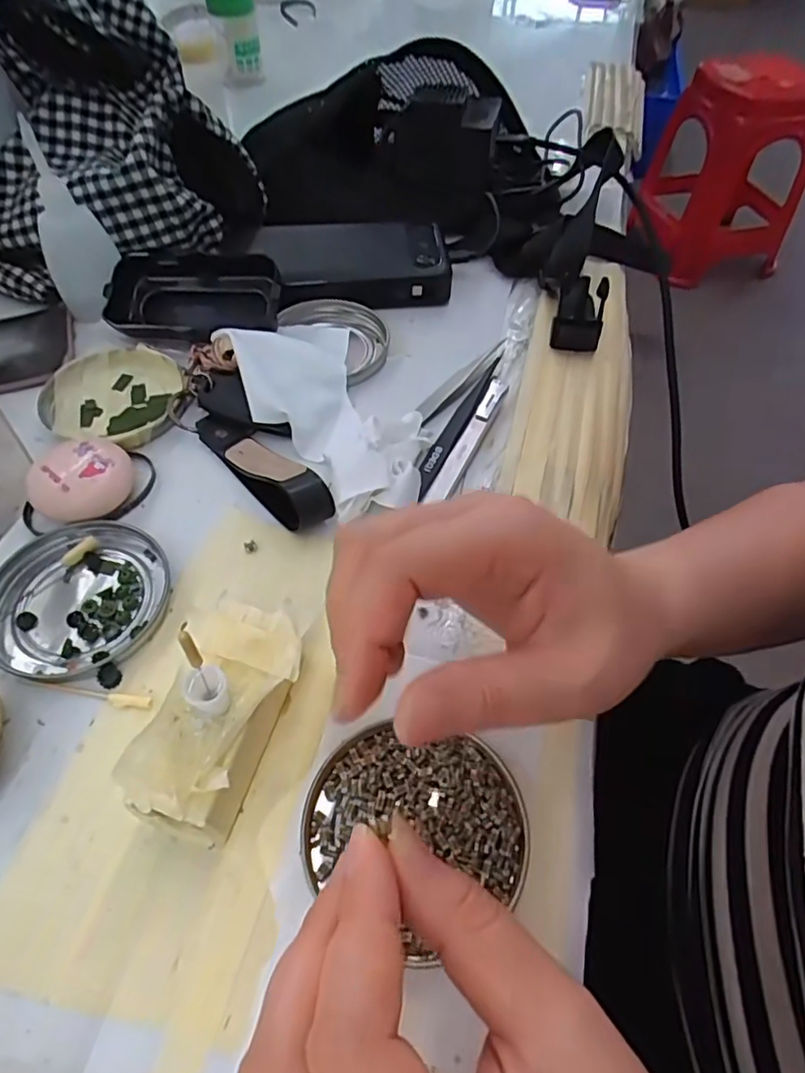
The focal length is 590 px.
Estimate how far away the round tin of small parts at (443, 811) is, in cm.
21.8
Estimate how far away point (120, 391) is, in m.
0.340
